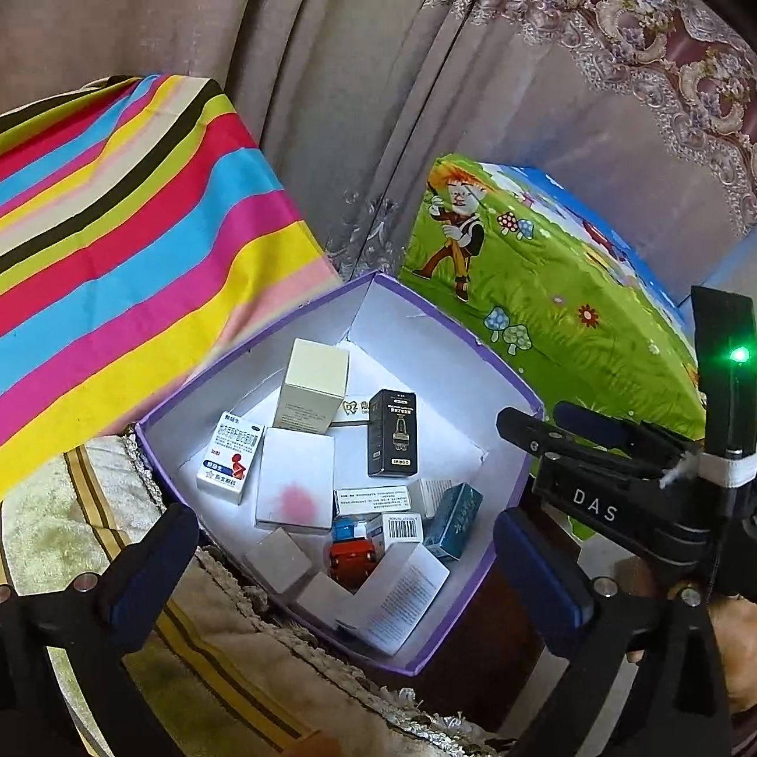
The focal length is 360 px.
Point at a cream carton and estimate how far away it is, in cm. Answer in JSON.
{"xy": [312, 384], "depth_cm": 28.5}
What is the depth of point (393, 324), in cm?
40.7
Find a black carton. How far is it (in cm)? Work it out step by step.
Pixel: (393, 434)
Edge pixels: (392, 389), (392, 476)
Size in the image = 476 - 389 = 87 px
Physical size ≈ 8.5 cm
Depth = focal length * physical size / size in the image = 360 * 8.5 / 87 = 35.2 cm
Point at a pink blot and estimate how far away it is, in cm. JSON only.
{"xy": [295, 489], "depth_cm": 30.1}
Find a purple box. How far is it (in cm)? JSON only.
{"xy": [211, 386], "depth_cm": 26.2}
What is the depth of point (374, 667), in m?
0.169
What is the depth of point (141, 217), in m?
0.305
